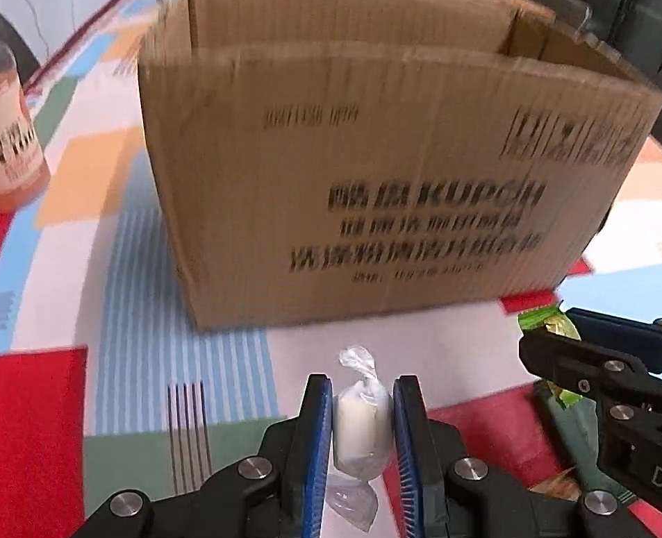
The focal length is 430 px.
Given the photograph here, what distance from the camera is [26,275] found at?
246mm

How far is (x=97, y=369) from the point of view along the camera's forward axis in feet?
0.685

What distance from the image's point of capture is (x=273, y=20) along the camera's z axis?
23.1 cm

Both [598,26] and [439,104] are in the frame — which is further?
[598,26]

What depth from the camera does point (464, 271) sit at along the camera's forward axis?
0.220m

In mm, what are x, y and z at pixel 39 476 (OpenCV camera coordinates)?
(-153, 104, 163)

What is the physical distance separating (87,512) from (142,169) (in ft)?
0.861

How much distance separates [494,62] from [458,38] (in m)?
0.156

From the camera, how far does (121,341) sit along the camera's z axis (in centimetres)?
22.2

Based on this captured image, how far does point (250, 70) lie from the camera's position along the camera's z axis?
122 millimetres

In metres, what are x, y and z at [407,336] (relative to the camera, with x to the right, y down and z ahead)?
(0.043, 0.038, 0.236)

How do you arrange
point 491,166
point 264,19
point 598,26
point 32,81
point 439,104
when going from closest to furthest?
point 439,104 < point 491,166 < point 264,19 < point 32,81 < point 598,26

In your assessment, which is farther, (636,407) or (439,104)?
(439,104)

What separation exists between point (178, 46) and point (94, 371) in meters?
0.178

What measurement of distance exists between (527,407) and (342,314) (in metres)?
0.116

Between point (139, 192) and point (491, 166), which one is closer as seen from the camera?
point (491, 166)

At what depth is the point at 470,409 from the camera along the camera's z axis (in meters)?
0.207

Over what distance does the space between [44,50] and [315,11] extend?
162.0 cm

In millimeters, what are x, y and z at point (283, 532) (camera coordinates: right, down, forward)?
(-9, 46, 64)

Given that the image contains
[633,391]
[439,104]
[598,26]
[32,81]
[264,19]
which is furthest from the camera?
[598,26]

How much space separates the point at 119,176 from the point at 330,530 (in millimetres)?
302

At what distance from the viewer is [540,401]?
20.9 cm

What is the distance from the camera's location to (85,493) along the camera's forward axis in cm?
16.3
